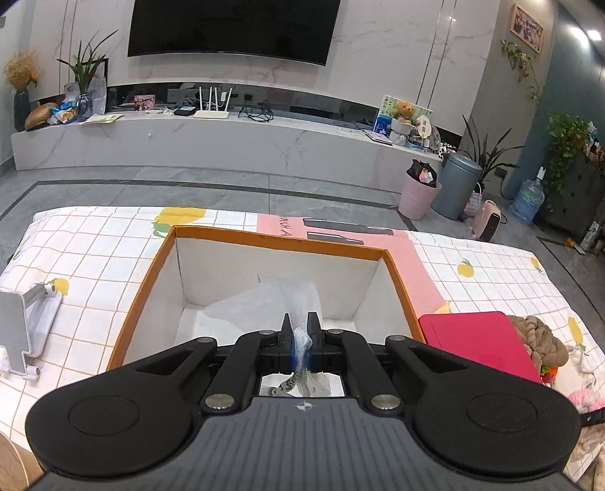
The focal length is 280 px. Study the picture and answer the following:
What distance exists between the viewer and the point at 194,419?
0.174ft

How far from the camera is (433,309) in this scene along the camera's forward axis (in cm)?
37.6

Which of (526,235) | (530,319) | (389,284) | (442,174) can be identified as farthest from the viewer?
(526,235)

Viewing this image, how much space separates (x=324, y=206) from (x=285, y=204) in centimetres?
19.6

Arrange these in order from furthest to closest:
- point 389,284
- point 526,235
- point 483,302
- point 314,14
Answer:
point 526,235, point 314,14, point 483,302, point 389,284

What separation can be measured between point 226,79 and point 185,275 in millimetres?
1553

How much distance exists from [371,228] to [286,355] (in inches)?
17.42

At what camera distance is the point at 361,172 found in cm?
159.9

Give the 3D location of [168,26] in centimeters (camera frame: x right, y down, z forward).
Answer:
(-73.8, -122.6, 103.1)

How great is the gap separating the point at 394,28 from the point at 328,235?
161.8 cm

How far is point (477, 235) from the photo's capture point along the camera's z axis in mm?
1466

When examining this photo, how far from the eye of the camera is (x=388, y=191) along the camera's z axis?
1.70m

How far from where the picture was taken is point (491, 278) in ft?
1.56

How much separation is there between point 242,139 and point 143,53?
2.721ft

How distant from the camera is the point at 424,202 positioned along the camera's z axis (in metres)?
1.38

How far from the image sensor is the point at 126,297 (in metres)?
0.29

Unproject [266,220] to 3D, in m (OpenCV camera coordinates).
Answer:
(-0.064, -0.052, 0.464)

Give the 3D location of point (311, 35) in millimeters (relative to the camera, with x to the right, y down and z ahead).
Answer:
(38, -1164, 1199)

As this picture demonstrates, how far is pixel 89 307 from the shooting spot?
0.848 ft

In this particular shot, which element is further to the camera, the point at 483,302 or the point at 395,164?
the point at 395,164

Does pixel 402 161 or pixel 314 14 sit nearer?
pixel 314 14

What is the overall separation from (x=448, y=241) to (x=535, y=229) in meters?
2.40

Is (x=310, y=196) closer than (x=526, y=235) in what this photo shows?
Yes
